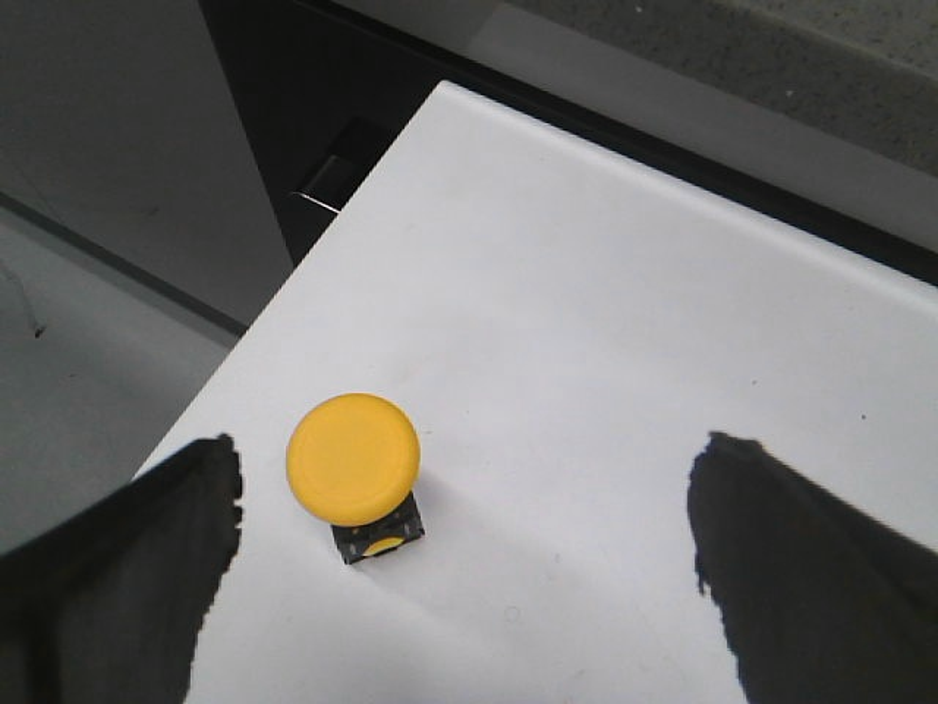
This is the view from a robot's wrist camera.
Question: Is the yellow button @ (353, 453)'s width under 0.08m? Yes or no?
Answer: Yes

